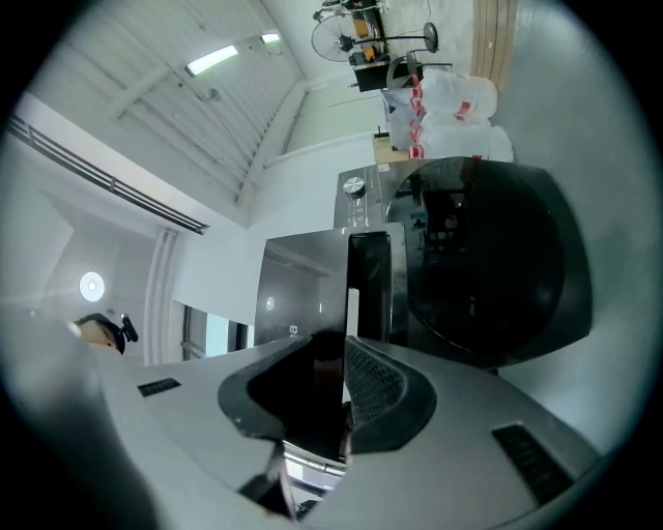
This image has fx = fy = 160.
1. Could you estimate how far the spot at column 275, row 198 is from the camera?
1843mm.
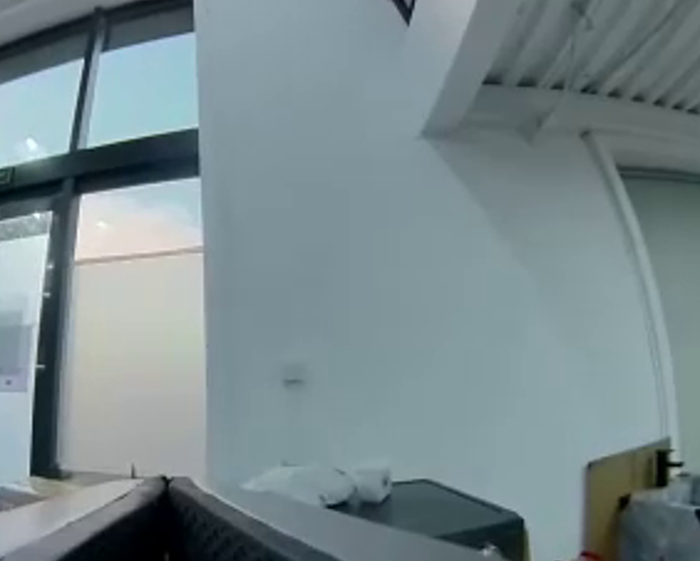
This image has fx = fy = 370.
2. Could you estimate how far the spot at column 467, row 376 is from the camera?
1678mm.
